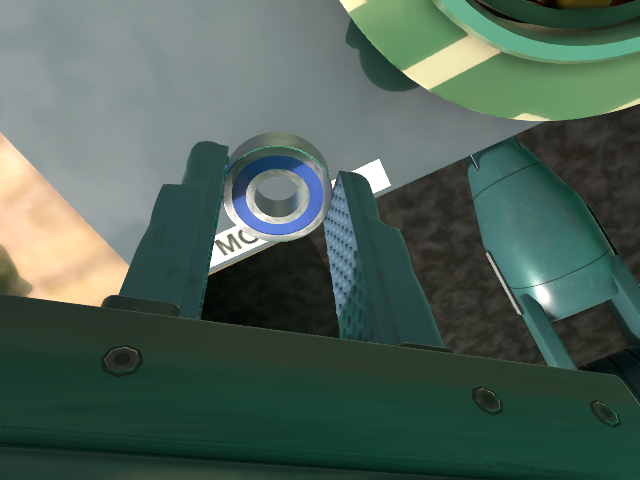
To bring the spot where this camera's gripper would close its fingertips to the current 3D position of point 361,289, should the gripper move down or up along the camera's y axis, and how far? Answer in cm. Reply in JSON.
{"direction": "down", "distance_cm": 2.9}

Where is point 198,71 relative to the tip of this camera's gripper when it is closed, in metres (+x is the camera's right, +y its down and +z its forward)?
(-0.036, -0.050, 0.038)

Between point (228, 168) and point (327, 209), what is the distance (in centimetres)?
3.4

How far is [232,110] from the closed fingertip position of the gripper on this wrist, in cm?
6.6

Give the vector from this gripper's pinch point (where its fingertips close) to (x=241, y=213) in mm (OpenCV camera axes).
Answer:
(-12, 9, -1)

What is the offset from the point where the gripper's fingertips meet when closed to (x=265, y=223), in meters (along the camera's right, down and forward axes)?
(-0.004, 0.013, 0.002)

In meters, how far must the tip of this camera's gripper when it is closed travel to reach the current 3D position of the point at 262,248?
0.095

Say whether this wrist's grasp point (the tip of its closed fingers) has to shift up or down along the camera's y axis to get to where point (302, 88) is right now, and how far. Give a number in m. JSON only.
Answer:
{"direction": "up", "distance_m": 0.046}

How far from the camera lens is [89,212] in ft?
0.727

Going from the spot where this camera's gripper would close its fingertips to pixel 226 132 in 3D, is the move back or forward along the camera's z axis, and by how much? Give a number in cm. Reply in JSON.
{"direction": "forward", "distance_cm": 5.4}

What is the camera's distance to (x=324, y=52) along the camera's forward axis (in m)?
0.189

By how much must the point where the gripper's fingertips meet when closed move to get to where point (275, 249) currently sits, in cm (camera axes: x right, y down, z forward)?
(-10.2, 4.3, 105.3)

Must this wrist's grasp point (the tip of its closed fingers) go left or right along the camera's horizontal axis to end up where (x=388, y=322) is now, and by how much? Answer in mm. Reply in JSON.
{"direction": "right", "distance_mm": 28}

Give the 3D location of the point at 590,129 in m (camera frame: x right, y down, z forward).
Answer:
(0.629, -0.257, 1.081)

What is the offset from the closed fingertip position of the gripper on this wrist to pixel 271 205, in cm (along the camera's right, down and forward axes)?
(-0.3, 0.6, 0.5)

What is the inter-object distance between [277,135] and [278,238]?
1.35 inches

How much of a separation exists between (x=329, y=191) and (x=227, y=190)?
1.25 inches

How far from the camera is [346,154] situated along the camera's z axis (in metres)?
0.215

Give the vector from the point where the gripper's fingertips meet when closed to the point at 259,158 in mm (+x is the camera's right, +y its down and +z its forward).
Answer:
(-5, -6, -12)

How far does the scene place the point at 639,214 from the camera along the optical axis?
1236 millimetres
